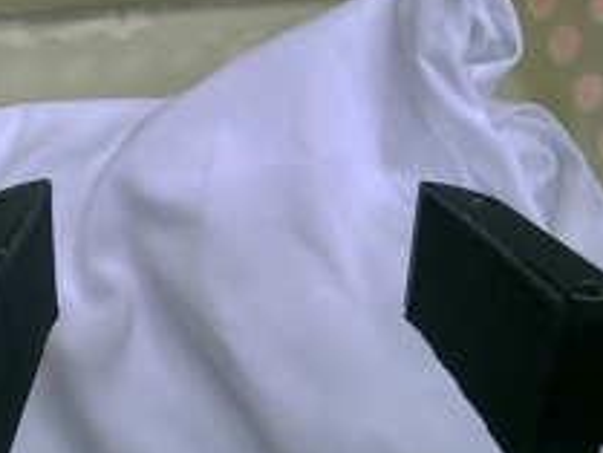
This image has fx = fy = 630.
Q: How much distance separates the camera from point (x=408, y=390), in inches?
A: 4.9
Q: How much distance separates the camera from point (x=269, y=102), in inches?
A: 5.3
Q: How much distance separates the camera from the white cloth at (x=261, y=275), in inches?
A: 4.9
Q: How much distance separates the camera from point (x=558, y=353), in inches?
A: 2.8
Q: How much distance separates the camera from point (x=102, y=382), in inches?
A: 4.7
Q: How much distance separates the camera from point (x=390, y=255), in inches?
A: 5.5
